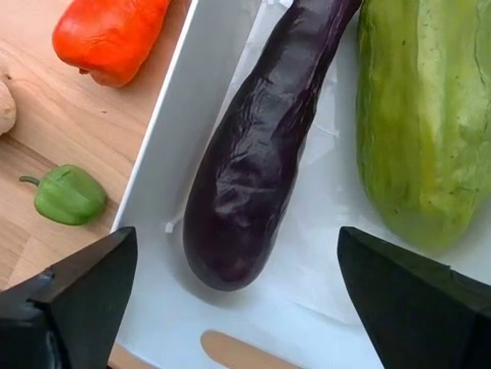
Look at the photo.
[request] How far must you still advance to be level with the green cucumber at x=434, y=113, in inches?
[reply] 0.9 inches.
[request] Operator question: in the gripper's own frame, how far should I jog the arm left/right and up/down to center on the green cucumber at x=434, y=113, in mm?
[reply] 68 millimetres to the right and 39 millimetres up.
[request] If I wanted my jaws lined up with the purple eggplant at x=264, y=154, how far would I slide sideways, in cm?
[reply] 1.0 centimetres to the right.
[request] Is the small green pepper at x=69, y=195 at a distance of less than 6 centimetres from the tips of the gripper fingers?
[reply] No.
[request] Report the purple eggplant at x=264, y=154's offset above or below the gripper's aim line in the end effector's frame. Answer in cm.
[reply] 2.0 centimetres up.
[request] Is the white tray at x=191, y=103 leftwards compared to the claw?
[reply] Yes.
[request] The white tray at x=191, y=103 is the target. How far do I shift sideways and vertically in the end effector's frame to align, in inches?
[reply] 0.8 inches to the left and 1.6 inches up.
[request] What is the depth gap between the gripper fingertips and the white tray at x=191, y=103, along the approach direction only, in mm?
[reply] 39 millimetres.
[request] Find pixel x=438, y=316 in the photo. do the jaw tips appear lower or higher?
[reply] Higher.
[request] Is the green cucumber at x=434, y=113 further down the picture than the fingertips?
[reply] No.
